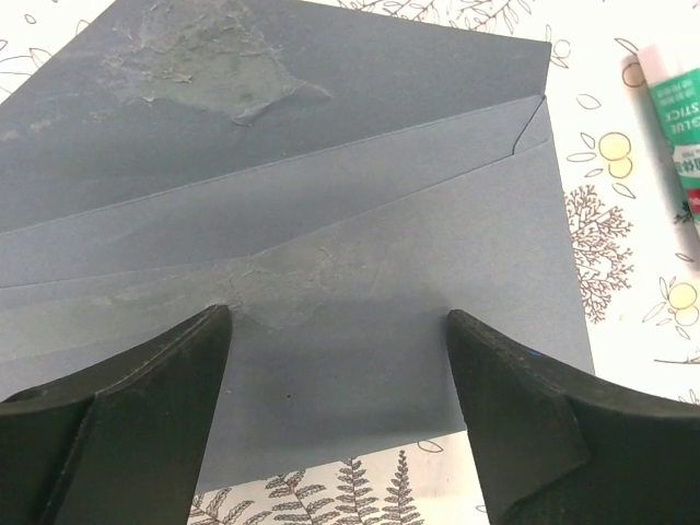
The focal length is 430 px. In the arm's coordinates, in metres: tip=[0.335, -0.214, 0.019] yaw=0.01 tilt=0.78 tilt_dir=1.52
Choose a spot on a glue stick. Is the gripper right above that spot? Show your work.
Glue stick: pixel (669, 62)
Where the gripper would land: (337, 317)
Gap right in the picture ≈ 0.101 m
Gap up in the picture ≈ 0.082 m
Picture right, in the arm's axes = (cos(yaw), sin(yaw)) = (cos(0.01), sin(0.01)) = (1.000, 0.010)
Picture up, in the arm's axes = (-sin(yaw), cos(yaw)) = (-0.010, 1.000)
Move = gap right × picture right + gap up × picture up = 0.101 × (1.000, 0.010) + 0.082 × (-0.010, 1.000) = (0.100, 0.083) m
Target = tip + move = (0.335, -0.214) + (0.100, 0.083) = (0.435, -0.131) m
Distance to move = √(0.100² + 0.083²) = 0.130 m
Lined up (within 0.02 m)? 0.130 ≥ 0.02, so no
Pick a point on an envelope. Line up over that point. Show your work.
Envelope: pixel (339, 174)
Where the gripper would land: (337, 317)
Gap right in the picture ≈ 0.000 m
Gap up in the picture ≈ 0.050 m
Picture right, in the arm's axes = (cos(yaw), sin(yaw)) = (cos(0.01), sin(0.01)) = (1.000, 0.010)
Picture up, in the arm's axes = (-sin(yaw), cos(yaw)) = (-0.010, 1.000)
Move = gap right × picture right + gap up × picture up = 0.000 × (1.000, 0.010) + 0.050 × (-0.010, 1.000) = (-0.001, 0.050) m
Target = tip + move = (0.335, -0.214) + (-0.001, 0.050) = (0.334, -0.164) m
Distance to move = √((-0.001)² + 0.050²) = 0.050 m
Lined up before moving (within 0.02 m)? 0.050 ≥ 0.02, so no
